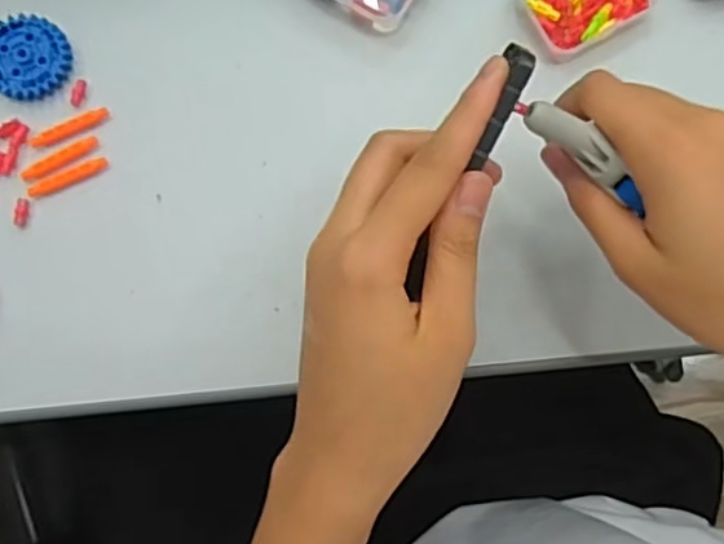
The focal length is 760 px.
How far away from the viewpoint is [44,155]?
0.384 m

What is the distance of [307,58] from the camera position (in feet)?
1.269

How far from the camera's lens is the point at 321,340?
27.7 cm

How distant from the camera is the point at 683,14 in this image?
382 mm

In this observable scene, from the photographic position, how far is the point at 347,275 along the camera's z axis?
0.264m

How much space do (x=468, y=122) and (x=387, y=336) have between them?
0.081 m

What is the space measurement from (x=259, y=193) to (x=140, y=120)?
0.066m

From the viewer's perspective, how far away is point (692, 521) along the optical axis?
509 millimetres

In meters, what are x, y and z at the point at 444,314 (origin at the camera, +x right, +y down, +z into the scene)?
(0.031, 0.016, 0.271)

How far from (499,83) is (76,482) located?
0.475m

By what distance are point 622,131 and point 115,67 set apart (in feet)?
0.815

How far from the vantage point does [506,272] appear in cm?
37.8

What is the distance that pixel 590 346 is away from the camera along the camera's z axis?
0.362 m

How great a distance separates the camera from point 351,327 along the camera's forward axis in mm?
265

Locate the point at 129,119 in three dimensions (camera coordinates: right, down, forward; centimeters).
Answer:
(-10.8, -7.3, 38.7)

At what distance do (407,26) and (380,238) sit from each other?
0.555 feet

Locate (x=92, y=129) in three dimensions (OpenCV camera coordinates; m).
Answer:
(-0.125, -0.067, 0.387)
